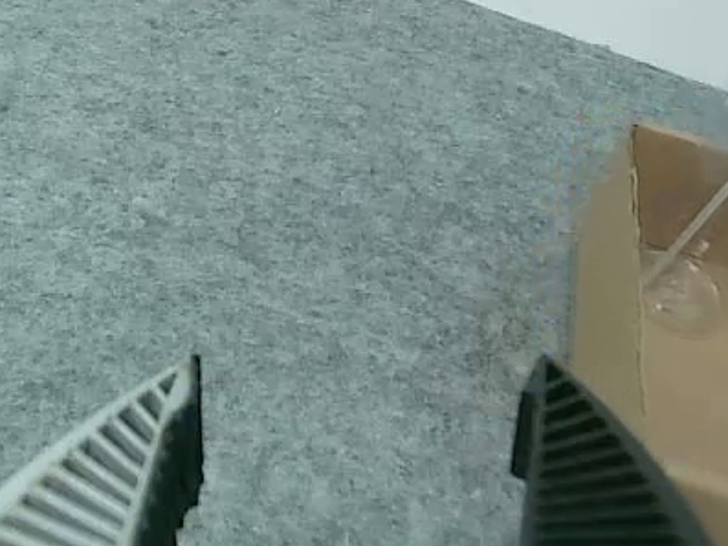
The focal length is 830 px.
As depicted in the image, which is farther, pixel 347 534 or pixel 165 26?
pixel 165 26

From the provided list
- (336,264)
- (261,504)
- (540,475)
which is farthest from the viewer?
(336,264)

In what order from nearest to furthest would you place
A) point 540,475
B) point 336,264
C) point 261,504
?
point 540,475 < point 261,504 < point 336,264

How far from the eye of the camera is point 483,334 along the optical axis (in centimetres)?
31.2

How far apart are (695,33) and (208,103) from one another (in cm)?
30.3

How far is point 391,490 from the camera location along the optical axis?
25.8 centimetres

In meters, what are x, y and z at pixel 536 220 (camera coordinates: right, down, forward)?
(0.076, -0.023, 0.372)

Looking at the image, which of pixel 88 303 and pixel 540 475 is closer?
pixel 540 475

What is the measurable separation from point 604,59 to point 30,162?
32.9cm

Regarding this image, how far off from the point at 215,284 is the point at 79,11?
0.183 meters

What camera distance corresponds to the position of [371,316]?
0.305 metres

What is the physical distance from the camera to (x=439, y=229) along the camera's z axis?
1.142 ft

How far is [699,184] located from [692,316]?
0.182 feet

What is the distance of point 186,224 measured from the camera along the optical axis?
31.2cm

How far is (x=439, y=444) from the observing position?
0.273 metres

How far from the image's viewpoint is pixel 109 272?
0.287 meters

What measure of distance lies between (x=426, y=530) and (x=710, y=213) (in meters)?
0.193

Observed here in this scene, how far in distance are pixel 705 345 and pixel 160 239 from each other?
0.229m

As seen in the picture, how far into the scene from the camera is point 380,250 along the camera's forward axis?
0.330m

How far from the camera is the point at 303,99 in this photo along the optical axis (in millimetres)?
392

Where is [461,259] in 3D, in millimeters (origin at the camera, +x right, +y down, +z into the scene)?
(39, -6, 338)

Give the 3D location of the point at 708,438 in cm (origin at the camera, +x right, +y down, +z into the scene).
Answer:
(12.9, 6.2, 32.7)
